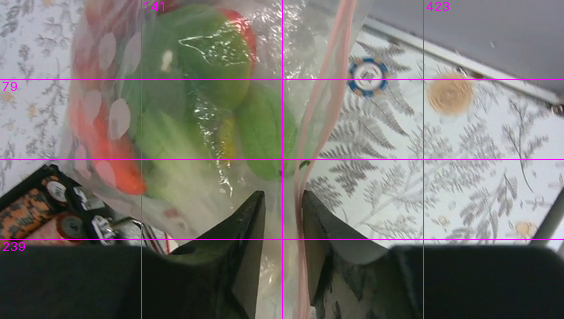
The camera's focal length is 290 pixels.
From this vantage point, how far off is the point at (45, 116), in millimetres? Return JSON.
{"estimate_mm": 366}
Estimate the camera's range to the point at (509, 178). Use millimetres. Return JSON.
{"estimate_mm": 263}
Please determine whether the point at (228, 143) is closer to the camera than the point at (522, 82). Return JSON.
{"estimate": true}
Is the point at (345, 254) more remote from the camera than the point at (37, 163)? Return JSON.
{"estimate": false}
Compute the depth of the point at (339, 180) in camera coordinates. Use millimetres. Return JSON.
{"estimate_mm": 292}
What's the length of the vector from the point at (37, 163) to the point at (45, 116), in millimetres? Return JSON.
{"estimate_mm": 61}
